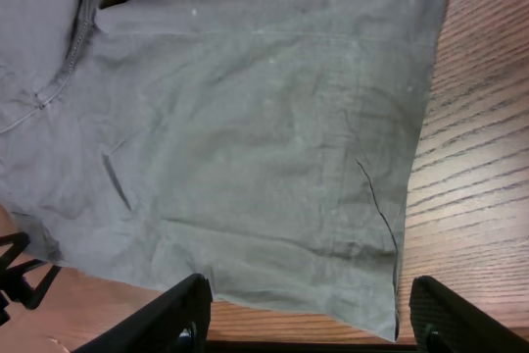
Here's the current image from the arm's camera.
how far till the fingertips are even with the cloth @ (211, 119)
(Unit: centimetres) Looks like 15.4cm.
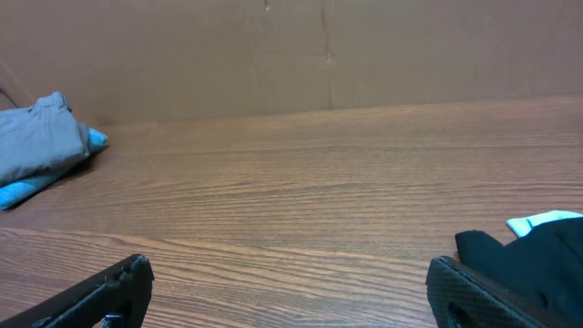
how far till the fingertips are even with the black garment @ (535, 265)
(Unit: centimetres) Looks like 11.1cm.
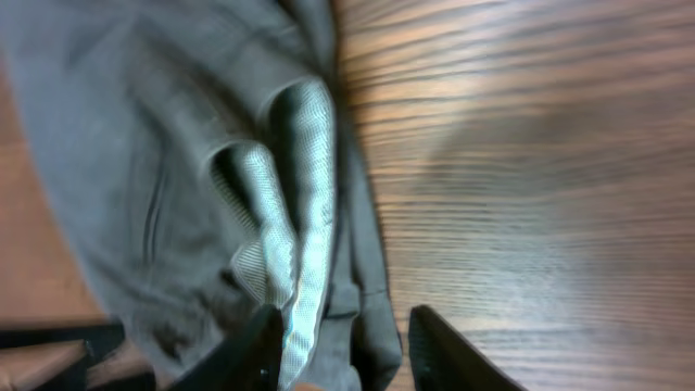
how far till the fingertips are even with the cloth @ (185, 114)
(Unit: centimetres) Looks like 11.7cm.
